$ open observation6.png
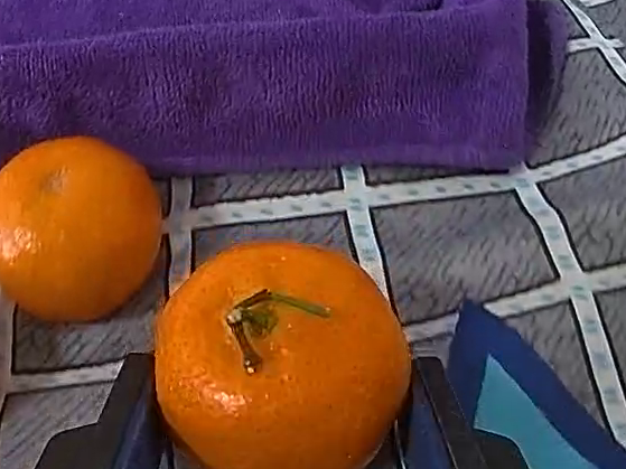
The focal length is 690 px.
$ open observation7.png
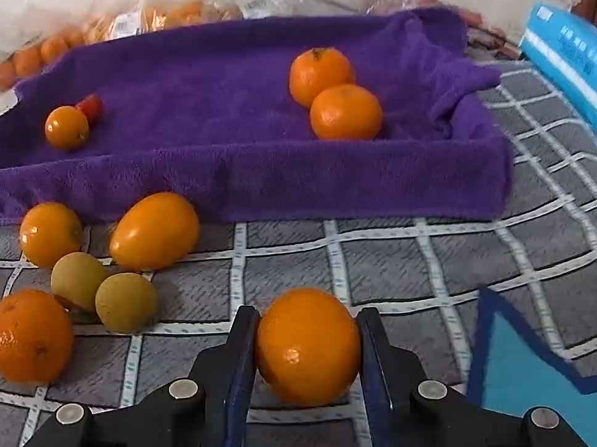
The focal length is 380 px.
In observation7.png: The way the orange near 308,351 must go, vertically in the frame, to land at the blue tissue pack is up.
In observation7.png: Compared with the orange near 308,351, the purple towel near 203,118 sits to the left in the photo.
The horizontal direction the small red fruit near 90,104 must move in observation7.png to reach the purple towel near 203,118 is right.
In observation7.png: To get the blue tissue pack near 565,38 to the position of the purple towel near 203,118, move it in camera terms 0.288 m left, 0.087 m down and 0.002 m forward.
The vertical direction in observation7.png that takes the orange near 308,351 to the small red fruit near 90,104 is up.
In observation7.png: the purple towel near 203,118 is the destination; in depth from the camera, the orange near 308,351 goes farther
